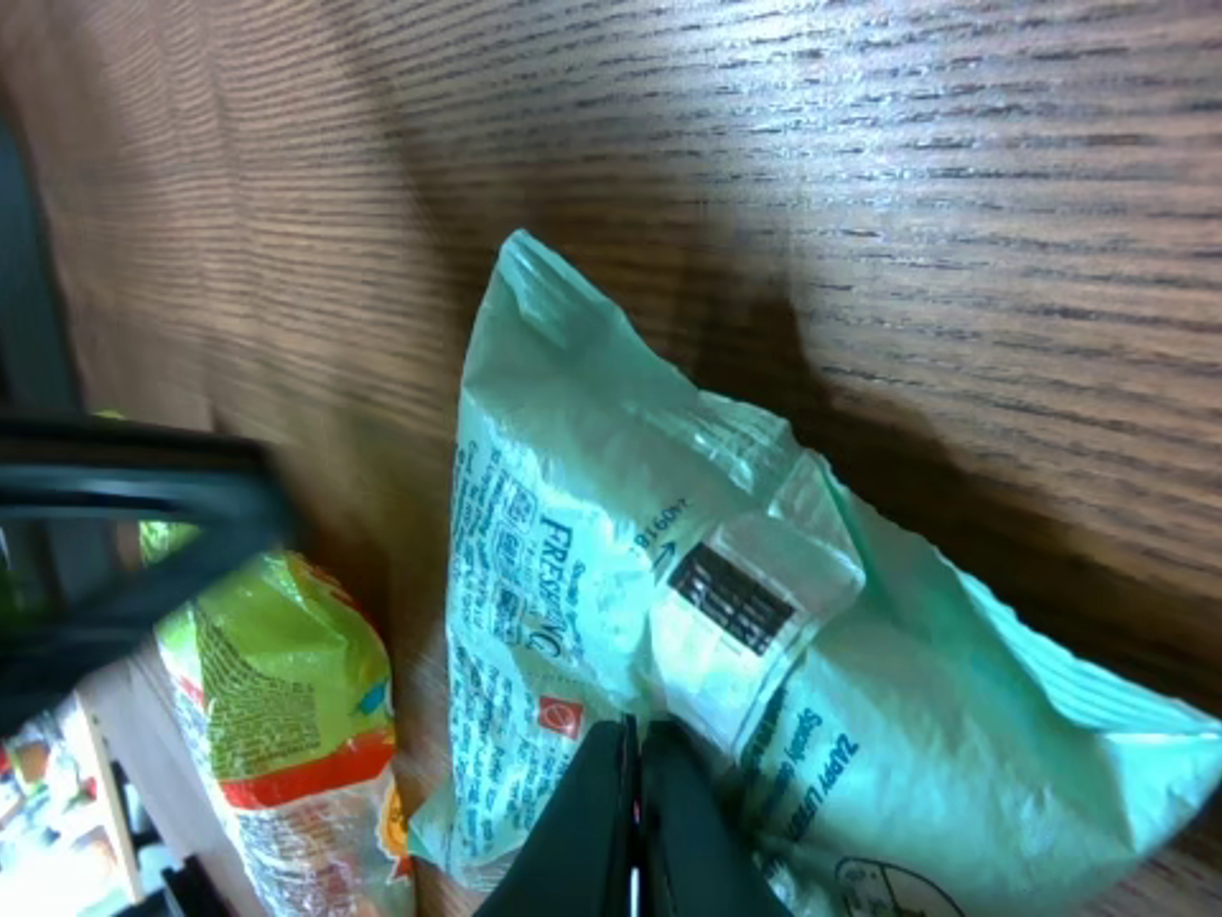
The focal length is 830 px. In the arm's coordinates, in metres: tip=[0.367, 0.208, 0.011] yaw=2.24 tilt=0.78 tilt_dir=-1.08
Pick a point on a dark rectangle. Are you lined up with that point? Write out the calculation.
Dark rectangle: at (711, 584)
Going straight down, the gripper lands at: (767, 674)
Offset right in the image ≈ 0.014 m, after correcting for the viewing angle (in raw pixels, the point is left of the landing spot)
Offset up in the image ≈ 0.029 m
Image right, in the arm's axes = (cos(yaw), sin(yaw)) = (cos(2.24), sin(2.24)) = (-0.620, 0.784)
Image up, in the arm's axes = (-sin(yaw), cos(yaw)) = (-0.784, -0.620)
Move = offset right · image right + offset up · image up = 0.014 · (-0.620, 0.784) + 0.029 · (-0.784, -0.620) = (-0.031, -0.007) m
Target = tip + move = (0.367, 0.208) + (-0.031, -0.007) = (0.336, 0.201) m
Length of the move = √((-0.031)² + (-0.007)²) = 0.032 m
Lined up (within 0.02 m)? 0.032 ≥ 0.02, so no
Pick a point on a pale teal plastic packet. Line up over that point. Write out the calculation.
Pale teal plastic packet: at (961, 778)
Going straight down, the gripper lands at: (767, 674)
Offset right in the image ≈ 0.036 m
Offset up in the image ≈ 0.018 m, after correcting for the viewing angle (in raw pixels, the point is below the landing spot)
Image right, in the arm's axes = (cos(yaw), sin(yaw)) = (cos(2.24), sin(2.24)) = (-0.620, 0.784)
Image up, in the arm's axes = (-sin(yaw), cos(yaw)) = (-0.784, -0.620)
Move = offset right · image right + offset up · image up = 0.036 · (-0.620, 0.784) + 0.018 · (-0.784, -0.620) = (-0.036, 0.017) m
Target = tip + move = (0.367, 0.208) + (-0.036, 0.017) = (0.331, 0.225) m
Length of the move = √((-0.036)² + 0.017²) = 0.040 m
Already lined up (within 0.02 m)? 0.040 ≥ 0.02, so no
